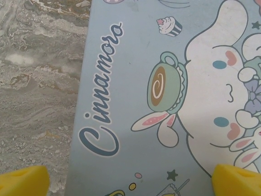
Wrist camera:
The approach depth from the fingertips to the cartoon-printed tin located at (129, 113) is about two centimetres.
